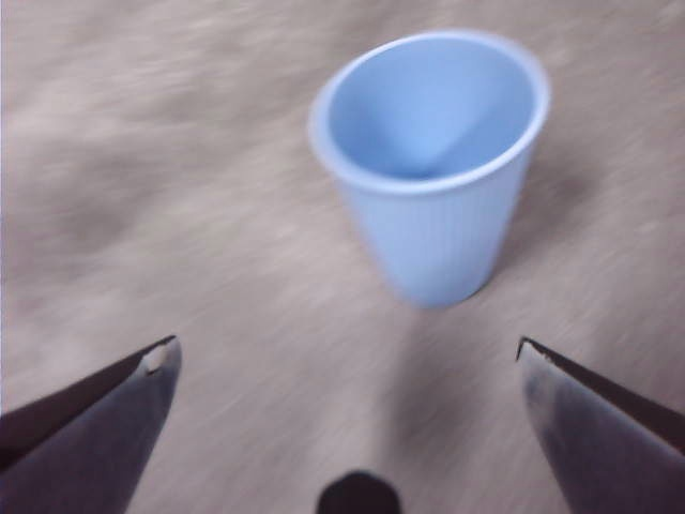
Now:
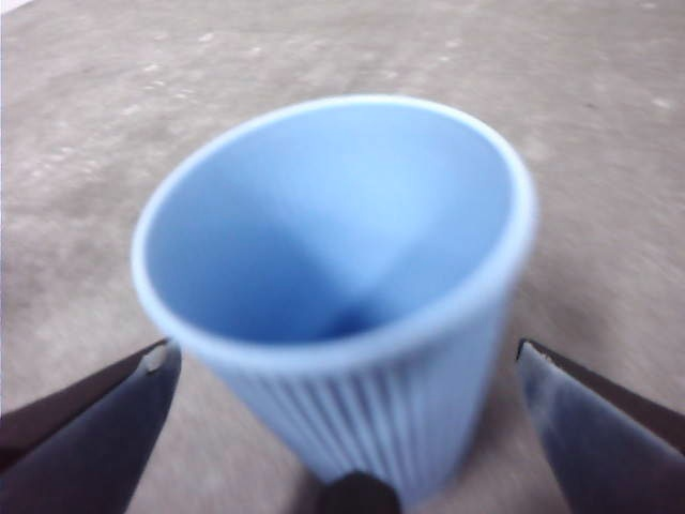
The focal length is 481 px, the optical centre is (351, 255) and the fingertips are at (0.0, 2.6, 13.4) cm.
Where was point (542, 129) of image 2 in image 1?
[564, 36]
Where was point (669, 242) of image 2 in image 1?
[654, 130]
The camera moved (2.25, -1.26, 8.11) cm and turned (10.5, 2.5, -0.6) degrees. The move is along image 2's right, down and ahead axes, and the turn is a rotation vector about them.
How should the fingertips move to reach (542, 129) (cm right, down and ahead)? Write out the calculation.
In image 1: (564, 36)
Lens distortion: small
Without the rotation = (564, 36) rotated by (-10.5, -2.5, 0.6) degrees = (529, 140)
Shift in x = 529 - 542 = -13 px
Pixels from centre = 529 - 351 = 178 px
Depth = (focal length * move right - pixels from centre * move ahead) / shift = (481 * 2.25 - 178 * 8.11) / (-13) = (1082.25 - 1443.58) / (-13) = -361.33 / (-13) = 27.8 cm
Right of the camera = (x - centre x) * depth / focal length = (542 - 351) * 27.8 / 481 = 11.0 cm
Down from the camera = (y - centre y) * depth / focal length = (129 - 255) * 27.8 / 481 = -7.3 cm
From the fingertips = (right, down, depth) - fingertips = (11.0, -7.3, 27.8) - (0.0, 2.6, 13.4) = (11.0, -9.9, 14.4) cm
Would the fingertips close on that exact spot? no
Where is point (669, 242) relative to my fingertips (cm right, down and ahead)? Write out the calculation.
In image 1: (654, 130)
Lens distortion: small
Without the rotation = (654, 130) rotated by (-10.5, -2.5, 0.6) degrees = (618, 226)
Shift in x = 618 - 669 = -51 px
Pixels from centre = 618 - 351 = 267 px
Depth = (focal length * move right - pixels from centre * move ahead) / shift = (481 * 2.25 - 267 * 8.11) / (-51) = (1082.25 - 2165.37) / (-51) = -1083.12 / (-51) = 21.2 cm
Right of the camera = (x - centre x) * depth / focal length = (669 - 351) * 21.2 / 481 = 14.0 cm
Down from the camera = (y - centre y) * depth / focal length = (242 - 255) * 21.2 / 481 = -0.6 cm
From the fingertips = (right, down, depth) - fingertips = (14.0, -0.6, 21.2) - (0.0, 2.6, 13.4) = (14.0, -3.2, 7.8) cm
Would the fingertips close on that exact spot? no
